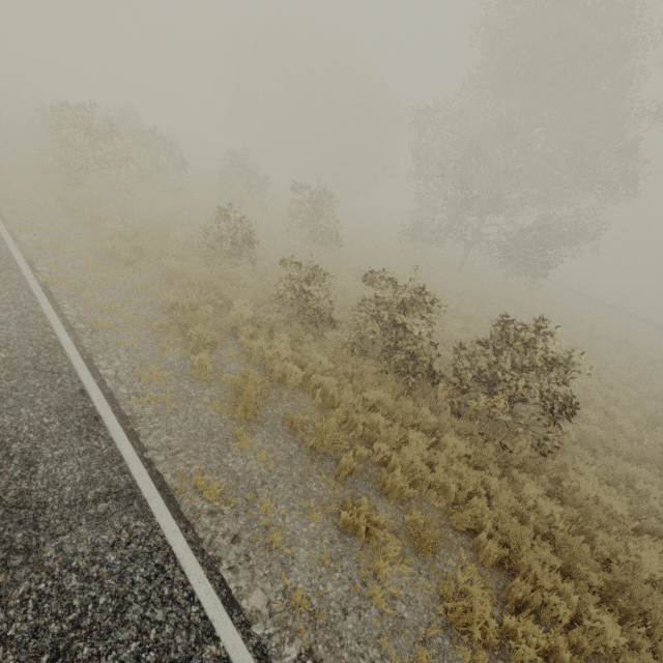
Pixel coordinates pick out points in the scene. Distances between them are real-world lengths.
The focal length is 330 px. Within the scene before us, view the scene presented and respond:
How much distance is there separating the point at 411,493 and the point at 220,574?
10.8 feet

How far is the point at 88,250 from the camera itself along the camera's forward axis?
1038 cm

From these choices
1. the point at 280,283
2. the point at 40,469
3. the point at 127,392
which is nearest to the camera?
the point at 40,469

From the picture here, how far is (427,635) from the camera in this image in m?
4.08

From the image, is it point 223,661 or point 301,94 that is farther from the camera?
point 301,94

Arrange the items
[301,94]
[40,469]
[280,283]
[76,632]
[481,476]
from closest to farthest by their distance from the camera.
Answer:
[76,632] → [40,469] → [481,476] → [280,283] → [301,94]

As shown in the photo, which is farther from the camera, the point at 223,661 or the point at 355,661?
the point at 355,661

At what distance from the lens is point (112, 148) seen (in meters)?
15.3

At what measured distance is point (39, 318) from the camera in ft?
22.0

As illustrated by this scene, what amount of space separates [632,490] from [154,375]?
432 inches

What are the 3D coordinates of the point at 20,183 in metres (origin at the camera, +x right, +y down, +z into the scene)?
(-12.82, -6.08, 13.66)

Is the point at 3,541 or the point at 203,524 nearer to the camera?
the point at 3,541

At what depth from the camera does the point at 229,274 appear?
1245 cm

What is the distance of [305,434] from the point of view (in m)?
5.94

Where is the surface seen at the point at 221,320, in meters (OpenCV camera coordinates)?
(-2.88, -0.28, 8.65)

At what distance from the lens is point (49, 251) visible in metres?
9.55

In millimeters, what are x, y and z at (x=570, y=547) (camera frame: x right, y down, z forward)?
(4252, 3846, 5902)

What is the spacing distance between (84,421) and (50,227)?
9457 millimetres

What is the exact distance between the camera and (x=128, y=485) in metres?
4.40

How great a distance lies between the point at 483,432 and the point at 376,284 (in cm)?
469

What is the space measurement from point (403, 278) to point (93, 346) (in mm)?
14850

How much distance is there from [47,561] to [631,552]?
8.86m
